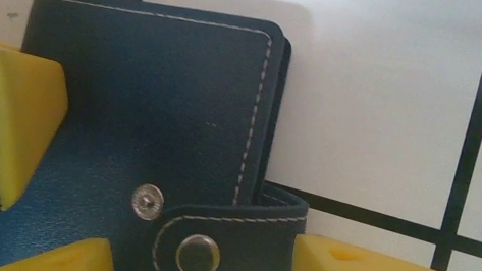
side offset the wallet at pixel [151, 166]	1.3 cm to the left
fingertips to the wallet at pixel [151, 166] along approach axis	2.1 cm
the strap distance from lens	9.7 cm
